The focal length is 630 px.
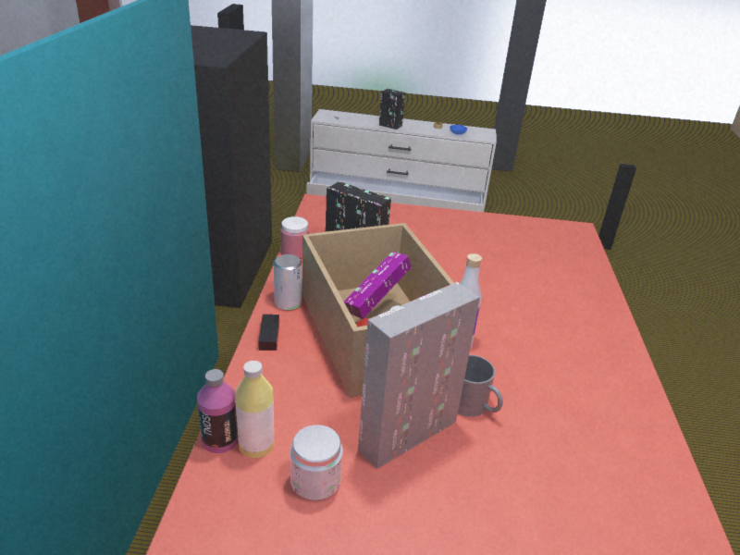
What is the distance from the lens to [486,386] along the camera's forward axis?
3.970 ft

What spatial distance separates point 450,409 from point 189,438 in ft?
4.037

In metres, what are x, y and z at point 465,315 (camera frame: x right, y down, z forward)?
(0.162, 0.065, 1.069)

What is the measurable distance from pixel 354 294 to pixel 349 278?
19.7 cm

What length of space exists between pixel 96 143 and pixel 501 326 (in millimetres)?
999

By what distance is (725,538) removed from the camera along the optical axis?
1.048 metres

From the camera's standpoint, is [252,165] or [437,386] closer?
[437,386]

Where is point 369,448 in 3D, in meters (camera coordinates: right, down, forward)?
(-0.001, 0.304, 1.120)

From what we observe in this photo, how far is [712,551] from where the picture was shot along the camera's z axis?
40.37 inches

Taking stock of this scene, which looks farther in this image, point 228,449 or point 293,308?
point 293,308

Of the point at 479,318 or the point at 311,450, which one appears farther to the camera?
the point at 479,318

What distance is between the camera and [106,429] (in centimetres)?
154.6

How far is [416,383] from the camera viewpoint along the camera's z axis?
1.071 meters

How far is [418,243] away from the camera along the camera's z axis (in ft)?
4.829

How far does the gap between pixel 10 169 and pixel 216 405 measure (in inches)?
20.93

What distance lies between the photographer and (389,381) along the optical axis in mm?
1016

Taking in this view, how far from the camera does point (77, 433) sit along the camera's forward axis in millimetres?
1399
